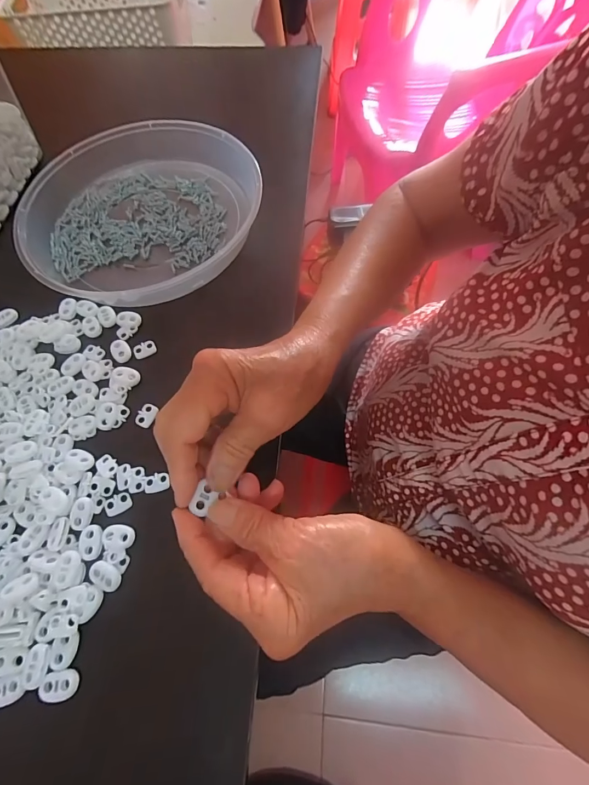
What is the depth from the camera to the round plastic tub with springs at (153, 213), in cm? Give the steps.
Edge pixels: (15, 211), (259, 210)
Actual size across the view ~ 24.6 cm
Size in pixels = sqrt((259 - 15)**2 + (211 - 210)**2) = 244 px
Focal length ~ 370 px
Distance from the camera = focal length * actual size / size in pixels = 370 * 24.6 / 244 = 37.3 cm
